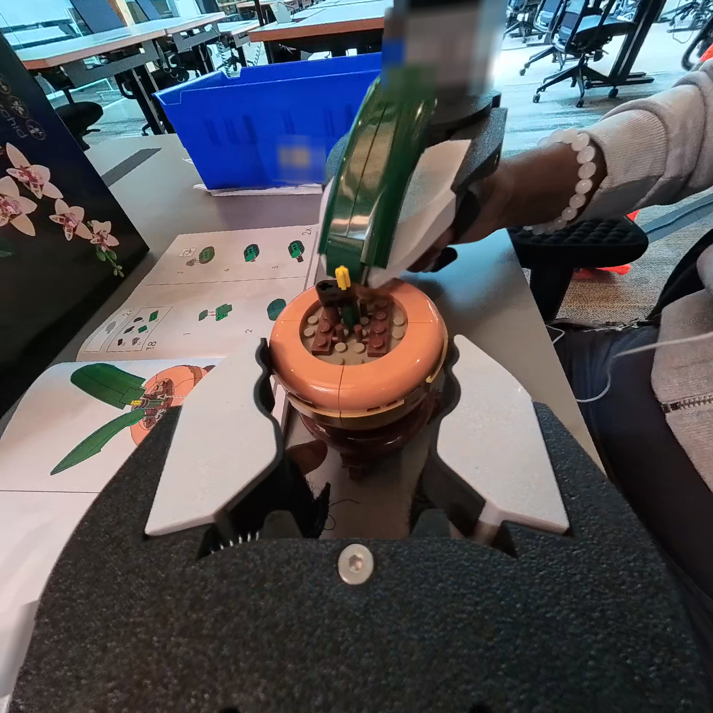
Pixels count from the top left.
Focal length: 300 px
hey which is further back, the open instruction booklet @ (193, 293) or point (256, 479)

open instruction booklet @ (193, 293)

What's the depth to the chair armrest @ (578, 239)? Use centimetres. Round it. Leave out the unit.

35

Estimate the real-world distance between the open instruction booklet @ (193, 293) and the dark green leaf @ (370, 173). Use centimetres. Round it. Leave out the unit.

22

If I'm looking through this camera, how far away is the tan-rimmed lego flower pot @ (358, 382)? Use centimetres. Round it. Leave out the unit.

11

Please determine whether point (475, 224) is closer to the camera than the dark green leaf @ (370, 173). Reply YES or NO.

NO

